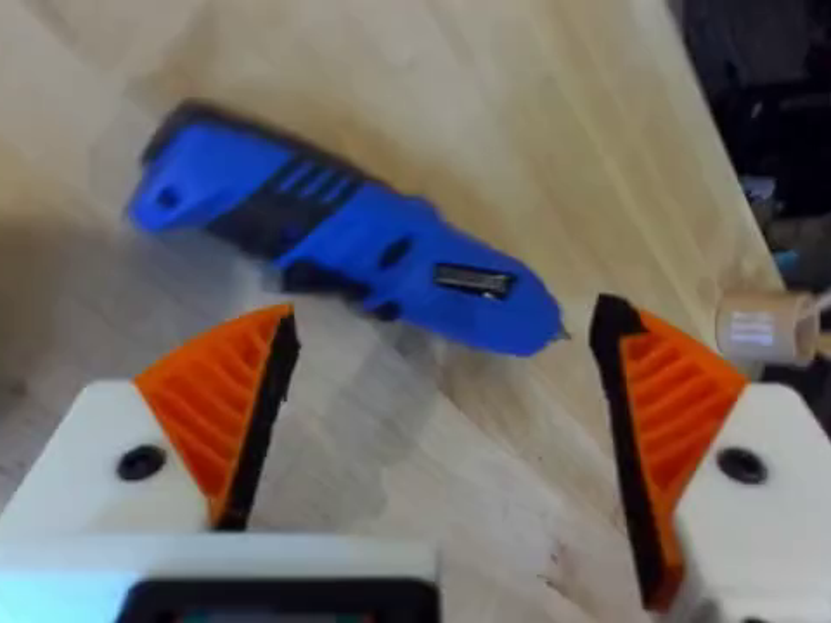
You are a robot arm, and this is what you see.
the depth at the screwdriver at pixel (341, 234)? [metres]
0.232 metres.
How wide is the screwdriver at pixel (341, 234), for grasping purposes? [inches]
1.8 inches.
